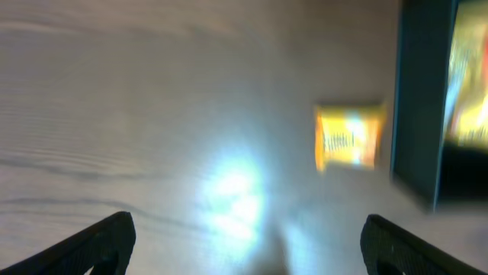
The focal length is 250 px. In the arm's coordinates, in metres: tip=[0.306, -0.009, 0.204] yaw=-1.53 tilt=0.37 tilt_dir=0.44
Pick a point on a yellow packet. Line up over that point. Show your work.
Yellow packet: pixel (348, 125)
Where the gripper would land: (271, 145)
Offset right in the picture ≈ 0.082 m
Offset up in the picture ≈ 0.028 m
Picture right, in the arm's axes = (cos(yaw), sin(yaw)) = (cos(-1.53), sin(-1.53)) = (0.041, -0.999)
Picture up, in the arm's axes = (-sin(yaw), cos(yaw)) = (0.999, 0.041)
Move = offset right × picture right + offset up × picture up = 0.082 × (0.041, -0.999) + 0.028 × (0.999, 0.041) = (0.031, -0.081) m
Target = tip + move = (0.306, -0.009) + (0.031, -0.081) = (0.337, -0.090) m
Distance to move = √(0.031² + (-0.081)²) = 0.087 m
Lined up to begin with (within 0.02 m)? 0.087 ≥ 0.02, so no
